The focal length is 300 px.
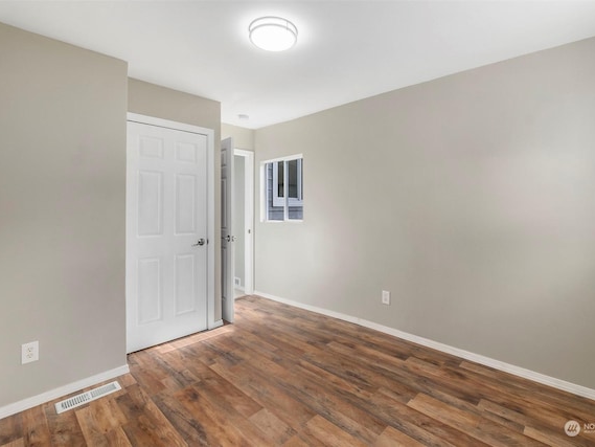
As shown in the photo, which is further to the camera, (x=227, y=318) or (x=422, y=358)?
(x=227, y=318)

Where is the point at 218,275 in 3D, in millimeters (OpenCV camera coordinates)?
(-867, 575, 3343)

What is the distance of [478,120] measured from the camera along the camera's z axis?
247 cm

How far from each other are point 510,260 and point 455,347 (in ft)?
2.96

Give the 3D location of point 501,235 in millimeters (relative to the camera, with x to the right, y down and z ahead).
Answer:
(1646, 93, 2370)

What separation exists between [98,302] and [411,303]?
106 inches

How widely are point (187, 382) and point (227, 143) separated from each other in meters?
2.38

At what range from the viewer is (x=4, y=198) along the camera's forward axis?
6.43ft

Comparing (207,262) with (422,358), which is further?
(207,262)

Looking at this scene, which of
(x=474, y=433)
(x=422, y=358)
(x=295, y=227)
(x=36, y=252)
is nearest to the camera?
(x=474, y=433)

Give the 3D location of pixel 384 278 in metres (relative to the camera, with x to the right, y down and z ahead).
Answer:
(0.91, 0.58, 3.12)

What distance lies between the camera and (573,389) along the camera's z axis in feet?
6.72

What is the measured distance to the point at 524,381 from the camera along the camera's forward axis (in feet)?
7.19

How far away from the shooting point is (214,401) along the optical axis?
2026 millimetres

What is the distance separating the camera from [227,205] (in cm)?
340

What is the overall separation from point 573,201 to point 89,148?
3521 mm

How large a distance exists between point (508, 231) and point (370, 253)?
128 cm

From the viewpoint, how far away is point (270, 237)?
4.36 metres

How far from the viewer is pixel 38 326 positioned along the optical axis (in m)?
2.09

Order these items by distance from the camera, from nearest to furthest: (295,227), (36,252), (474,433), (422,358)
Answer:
(474,433) → (36,252) → (422,358) → (295,227)

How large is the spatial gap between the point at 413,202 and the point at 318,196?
125 cm

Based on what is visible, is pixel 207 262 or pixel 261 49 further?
pixel 207 262

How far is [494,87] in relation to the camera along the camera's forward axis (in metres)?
2.38
